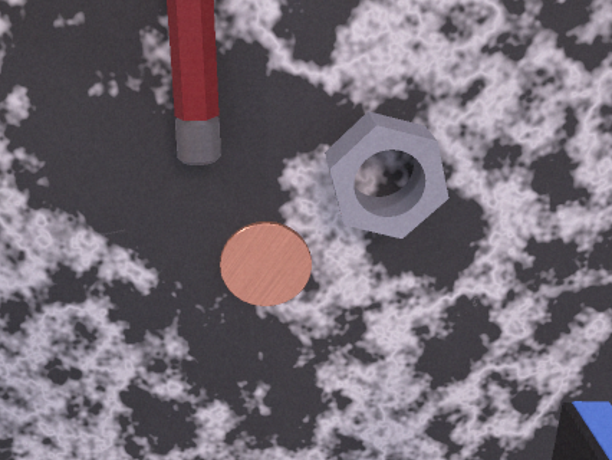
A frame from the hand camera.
Input: Depth estimate for the coin @ [266, 263], please. Reply in plain English.
Output: It's about 18.6 cm away.
Input: What's the distance to the point at [533, 449] from the camera position? Reply in plain English.
Output: The camera is 21.9 cm from the point at [533, 449].
Input: Tell me if the nut @ [400, 203] is nearer to the camera than 27 cm.
Output: Yep.
Input: Any idea how far the pencil @ [190, 5] is from the nut @ [400, 203]? Reply in plain English.
Output: Just about 6.9 cm.
Input: What is the depth value of the point at [434, 223]? Reply in plain English.
Output: Maybe 18.7 cm.
